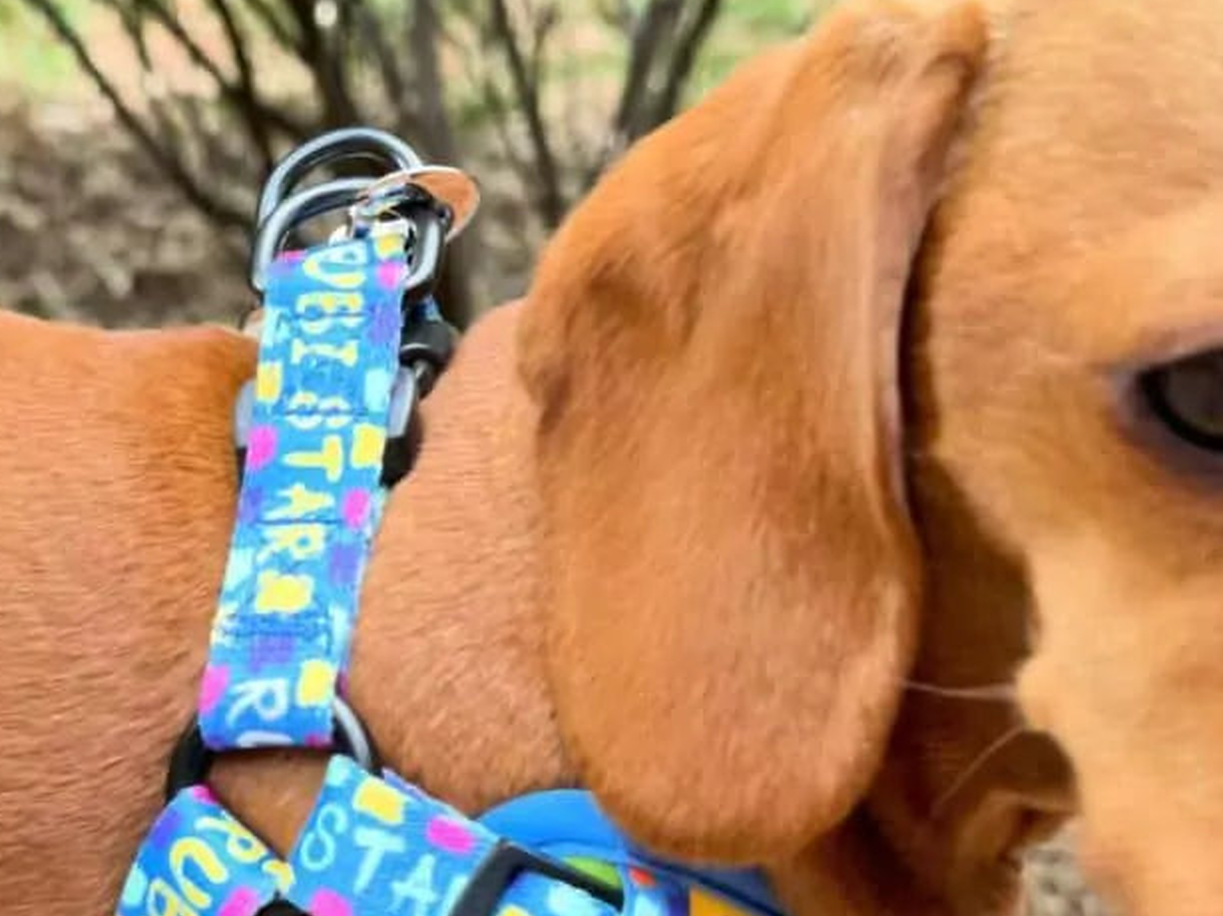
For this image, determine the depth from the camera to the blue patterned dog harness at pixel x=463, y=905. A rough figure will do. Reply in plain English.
Roughly 556 mm from the viewpoint.
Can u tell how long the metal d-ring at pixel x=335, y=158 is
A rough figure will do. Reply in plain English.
Around 31 mm long.
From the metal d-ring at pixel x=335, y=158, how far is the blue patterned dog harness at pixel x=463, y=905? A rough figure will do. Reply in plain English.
Estimated: 192 mm.
